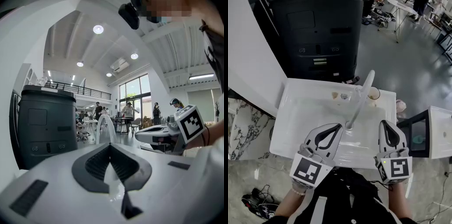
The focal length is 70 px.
Under 3.6 metres from the camera, the point at [97, 91]?
1. No 2. Yes
Answer:
1.
What depth would a depth sensor at the camera report for the point at [115, 83]?
1. 6.2 metres 2. 3.8 metres
Answer:
1.
does the point at [123, 71] sit further than 12 metres away from the lens
1. No 2. Yes
Answer:
1.
